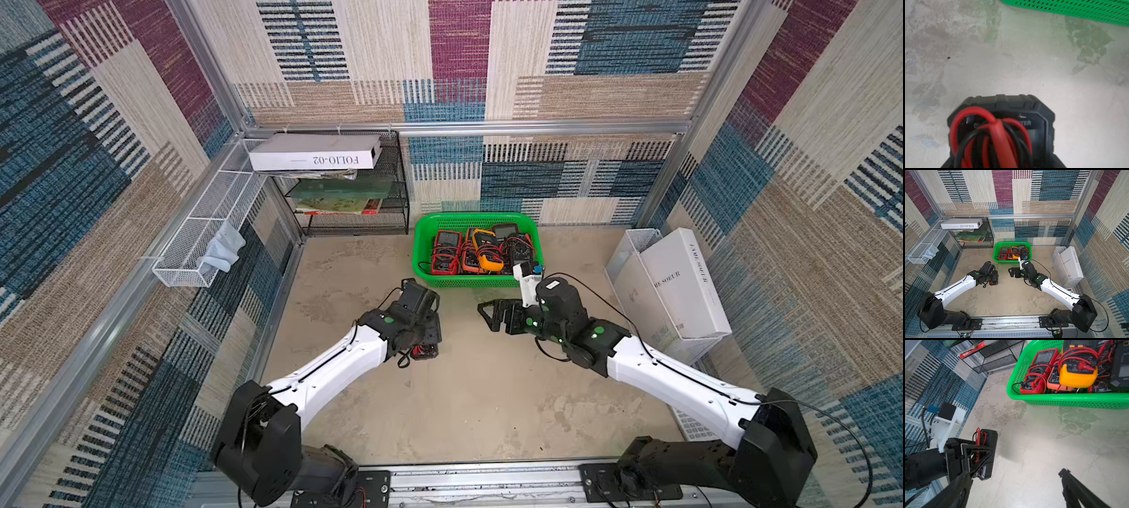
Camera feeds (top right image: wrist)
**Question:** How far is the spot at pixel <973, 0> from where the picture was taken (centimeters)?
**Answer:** It's 20.7 cm away.

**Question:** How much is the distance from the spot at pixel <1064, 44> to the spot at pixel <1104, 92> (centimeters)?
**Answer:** It comes to 11.6 cm.

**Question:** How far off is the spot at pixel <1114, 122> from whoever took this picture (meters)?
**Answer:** The depth is 0.254 m.

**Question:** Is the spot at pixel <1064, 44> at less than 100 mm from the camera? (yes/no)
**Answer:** No

